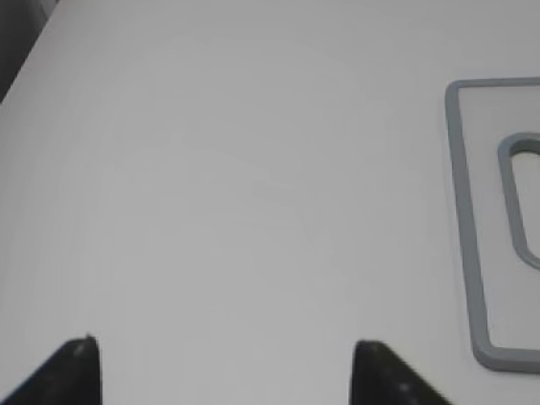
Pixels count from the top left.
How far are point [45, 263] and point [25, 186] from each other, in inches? 3.2
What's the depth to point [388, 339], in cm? 36.9
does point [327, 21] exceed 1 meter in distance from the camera no
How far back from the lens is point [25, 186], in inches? 18.9
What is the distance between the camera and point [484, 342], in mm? 358
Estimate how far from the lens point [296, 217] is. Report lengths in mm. 433
